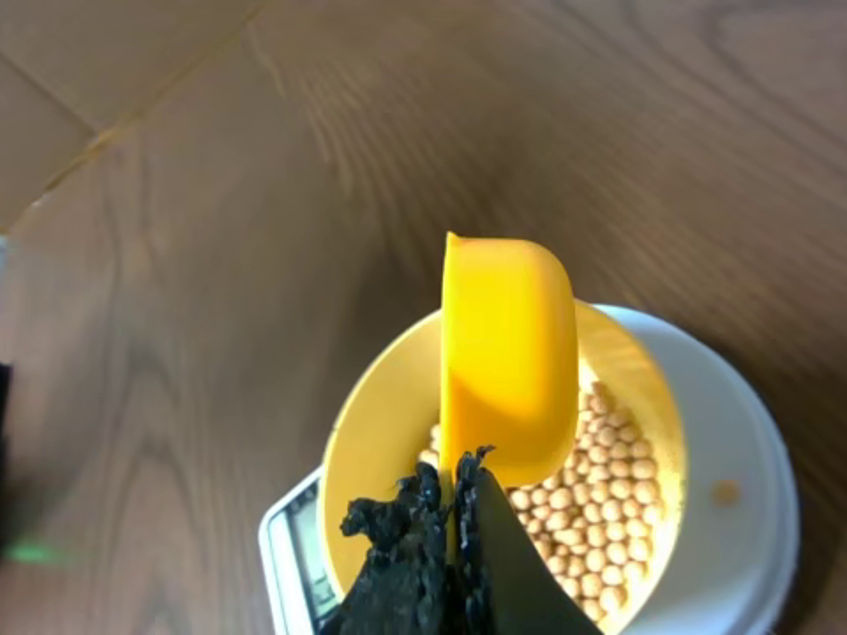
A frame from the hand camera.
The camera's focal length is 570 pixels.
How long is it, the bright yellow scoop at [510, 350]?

roughly 6.0 cm

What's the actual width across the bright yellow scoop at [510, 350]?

roughly 3.1 cm

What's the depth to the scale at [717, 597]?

roughly 16.5 cm

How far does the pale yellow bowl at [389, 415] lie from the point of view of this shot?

roughly 21.7 cm

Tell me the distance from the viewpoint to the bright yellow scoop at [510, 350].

roughly 12.8 cm

